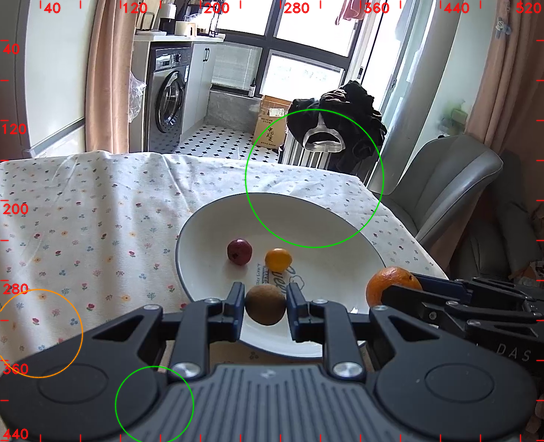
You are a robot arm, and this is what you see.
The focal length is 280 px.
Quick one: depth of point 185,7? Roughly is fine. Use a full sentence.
Seen from the camera, point 185,7 lies at a depth of 1964mm.

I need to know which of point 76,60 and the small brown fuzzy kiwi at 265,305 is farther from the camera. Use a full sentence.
Of point 76,60 and the small brown fuzzy kiwi at 265,305, the more remote from the camera is point 76,60.

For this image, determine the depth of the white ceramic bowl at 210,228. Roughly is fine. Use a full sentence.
The depth of the white ceramic bowl at 210,228 is 273mm.

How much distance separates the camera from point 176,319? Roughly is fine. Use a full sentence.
Point 176,319 appears at a camera distance of 89mm.

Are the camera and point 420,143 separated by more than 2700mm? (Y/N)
N

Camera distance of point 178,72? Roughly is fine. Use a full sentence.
The distance between the lens and point 178,72 is 1610mm.

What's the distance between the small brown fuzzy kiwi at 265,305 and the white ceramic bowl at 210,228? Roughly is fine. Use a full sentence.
The small brown fuzzy kiwi at 265,305 and the white ceramic bowl at 210,228 sit about 158mm from each other.

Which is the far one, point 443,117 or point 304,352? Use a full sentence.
Of point 443,117 and point 304,352, the one with the larger depth is point 443,117.

